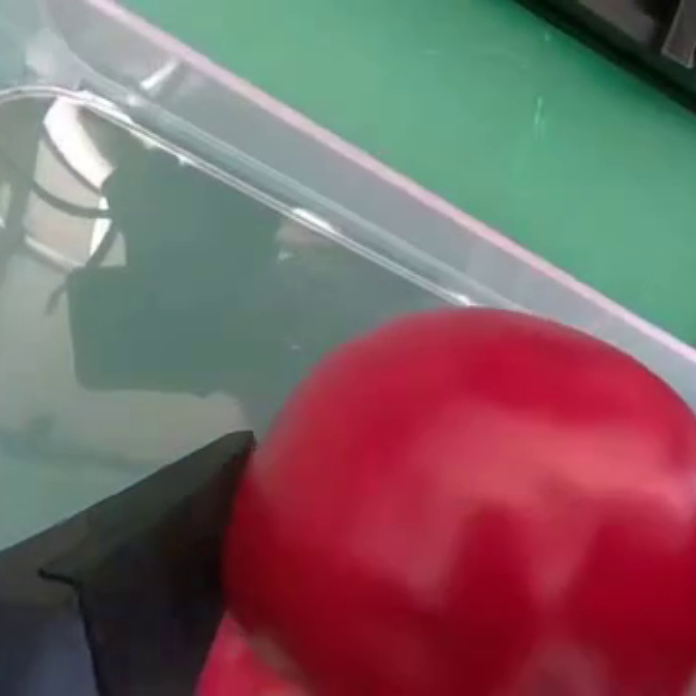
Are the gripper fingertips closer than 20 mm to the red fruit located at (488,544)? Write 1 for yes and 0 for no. 0
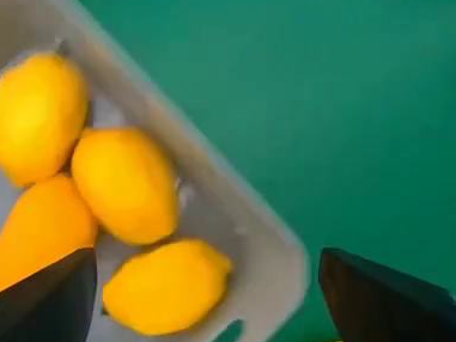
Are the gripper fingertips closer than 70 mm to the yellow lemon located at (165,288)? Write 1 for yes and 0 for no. 0
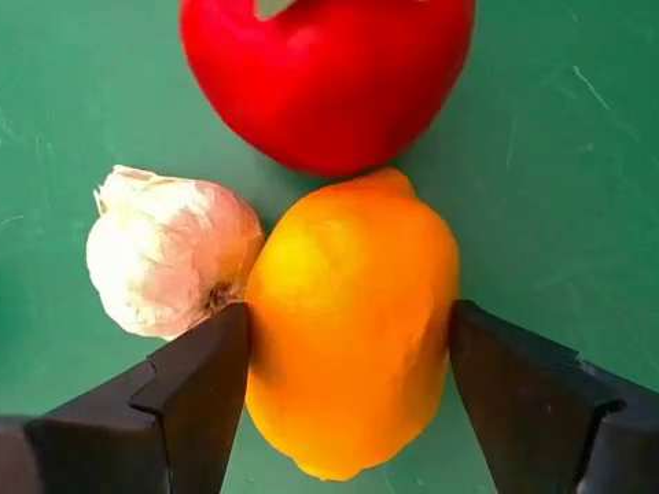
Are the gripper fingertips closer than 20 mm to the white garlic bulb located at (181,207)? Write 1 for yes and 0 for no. 0
